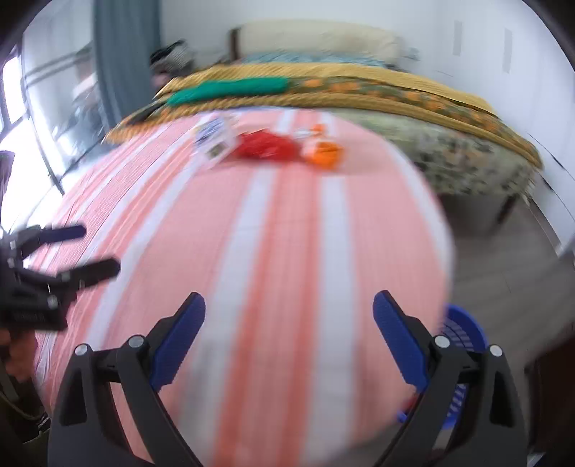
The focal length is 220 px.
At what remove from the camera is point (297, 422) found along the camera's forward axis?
0.314 ft

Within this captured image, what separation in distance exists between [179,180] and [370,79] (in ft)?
3.04

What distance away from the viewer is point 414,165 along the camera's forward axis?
574mm

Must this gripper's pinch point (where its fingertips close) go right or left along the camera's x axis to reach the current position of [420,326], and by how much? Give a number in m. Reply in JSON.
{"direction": "right", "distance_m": 0.056}

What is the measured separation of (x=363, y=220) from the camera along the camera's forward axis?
0.20 metres

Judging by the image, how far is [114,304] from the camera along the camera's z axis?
5.74 inches

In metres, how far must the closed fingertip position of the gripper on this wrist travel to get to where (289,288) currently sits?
0.03

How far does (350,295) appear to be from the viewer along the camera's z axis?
153mm

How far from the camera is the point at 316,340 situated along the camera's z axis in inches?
5.21

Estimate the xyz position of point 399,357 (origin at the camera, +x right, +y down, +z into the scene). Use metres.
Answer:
(0.050, 0.053, 0.077)

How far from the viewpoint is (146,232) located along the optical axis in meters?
0.20

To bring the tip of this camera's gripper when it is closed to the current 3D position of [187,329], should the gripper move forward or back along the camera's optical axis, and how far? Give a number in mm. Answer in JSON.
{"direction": "back", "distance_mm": 38}

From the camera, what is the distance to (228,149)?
0.867 feet

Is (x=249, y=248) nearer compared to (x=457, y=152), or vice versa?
(x=249, y=248)

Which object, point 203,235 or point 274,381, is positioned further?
point 203,235

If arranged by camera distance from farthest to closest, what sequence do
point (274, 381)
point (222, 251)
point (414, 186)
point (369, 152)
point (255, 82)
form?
point (255, 82) → point (369, 152) → point (414, 186) → point (222, 251) → point (274, 381)

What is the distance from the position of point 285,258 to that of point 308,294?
0.04 m

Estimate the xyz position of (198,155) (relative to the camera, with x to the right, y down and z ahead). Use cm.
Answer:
(-11.5, -10.6, 25.6)

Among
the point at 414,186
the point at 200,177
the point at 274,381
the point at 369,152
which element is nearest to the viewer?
the point at 274,381

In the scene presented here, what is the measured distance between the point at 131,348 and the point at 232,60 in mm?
2604

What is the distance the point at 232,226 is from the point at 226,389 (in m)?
0.14

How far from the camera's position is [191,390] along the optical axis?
0.352ft

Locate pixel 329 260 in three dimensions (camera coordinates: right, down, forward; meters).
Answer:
(0.034, 0.019, 0.175)

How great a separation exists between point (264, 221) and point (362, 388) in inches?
6.40

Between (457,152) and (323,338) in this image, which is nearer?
(323,338)

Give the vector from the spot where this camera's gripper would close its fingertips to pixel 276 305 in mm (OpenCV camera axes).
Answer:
(-8, 12, 21)

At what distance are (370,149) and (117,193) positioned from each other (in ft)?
1.31
